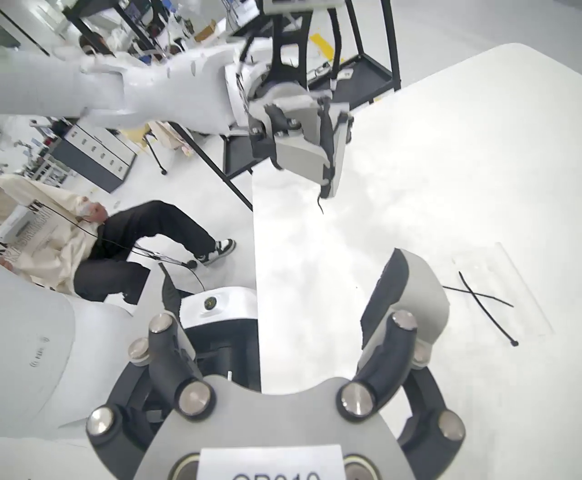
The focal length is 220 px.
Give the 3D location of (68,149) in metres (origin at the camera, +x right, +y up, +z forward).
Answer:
(-2.436, 1.136, 2.280)

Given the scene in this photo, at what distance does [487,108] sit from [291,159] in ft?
1.311

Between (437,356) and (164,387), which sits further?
(437,356)

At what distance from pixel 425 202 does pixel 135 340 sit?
35.2cm

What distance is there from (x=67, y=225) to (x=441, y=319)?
127.8cm

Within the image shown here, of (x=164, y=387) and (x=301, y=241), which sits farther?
(x=301, y=241)

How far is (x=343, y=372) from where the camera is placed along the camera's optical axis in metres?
0.258

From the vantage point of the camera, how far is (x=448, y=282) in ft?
0.807

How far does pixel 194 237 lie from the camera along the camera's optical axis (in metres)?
1.073

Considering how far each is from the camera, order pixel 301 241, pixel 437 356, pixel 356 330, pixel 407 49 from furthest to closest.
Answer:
pixel 407 49, pixel 301 241, pixel 356 330, pixel 437 356

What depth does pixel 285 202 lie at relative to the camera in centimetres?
43.3

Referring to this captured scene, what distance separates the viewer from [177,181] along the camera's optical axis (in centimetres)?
207.3

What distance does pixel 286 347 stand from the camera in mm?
303

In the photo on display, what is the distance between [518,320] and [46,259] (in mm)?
1402

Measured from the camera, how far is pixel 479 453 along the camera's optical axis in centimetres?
17.3

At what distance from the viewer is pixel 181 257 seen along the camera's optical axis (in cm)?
143.1

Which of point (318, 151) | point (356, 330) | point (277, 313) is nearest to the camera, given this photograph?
point (318, 151)

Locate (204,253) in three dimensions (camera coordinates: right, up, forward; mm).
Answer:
(-426, -40, 1179)

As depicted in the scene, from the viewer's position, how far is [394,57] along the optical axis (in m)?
0.647

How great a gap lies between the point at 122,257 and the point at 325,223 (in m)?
1.048

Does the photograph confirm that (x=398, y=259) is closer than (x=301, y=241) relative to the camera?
Yes

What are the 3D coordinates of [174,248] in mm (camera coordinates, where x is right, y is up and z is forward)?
(-764, -14, 1518)

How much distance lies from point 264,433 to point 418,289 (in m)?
0.066
